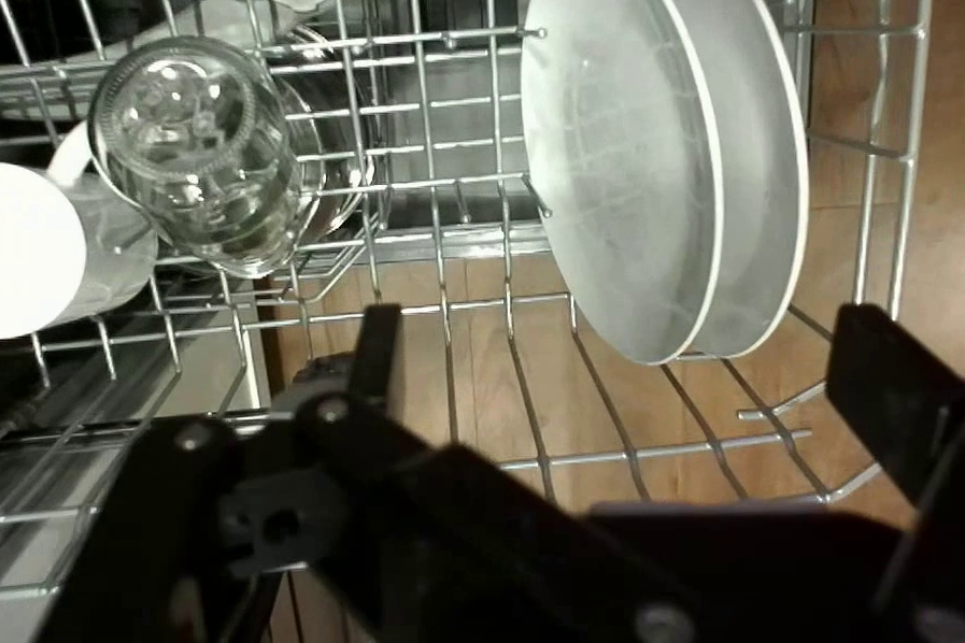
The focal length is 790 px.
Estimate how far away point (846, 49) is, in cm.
106.3
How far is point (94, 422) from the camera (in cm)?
46.5
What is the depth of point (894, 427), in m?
0.137
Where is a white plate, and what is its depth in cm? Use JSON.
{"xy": [620, 133], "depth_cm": 36.7}
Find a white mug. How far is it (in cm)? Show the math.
Pixel: (31, 248)
Endpoints: (4, 164), (51, 325)
Apparent size = sqrt((51 - 4)^2 + (325 - 164)^2) = 168 px
Physical size: about 7.6 cm
Distance from the camera = focal length * physical size / apparent size = 790 * 7.6 / 168 = 35.7 cm
